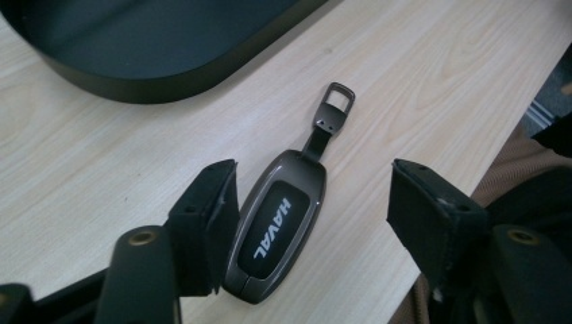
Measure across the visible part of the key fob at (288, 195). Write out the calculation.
Physical size ≈ 15.4 cm
Edges: (238, 296), (343, 86)
Apparent size = √((343 − 238)² + (296 − 86)²) = 235 px
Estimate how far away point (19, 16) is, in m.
0.182
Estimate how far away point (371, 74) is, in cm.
22.6
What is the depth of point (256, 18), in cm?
21.9
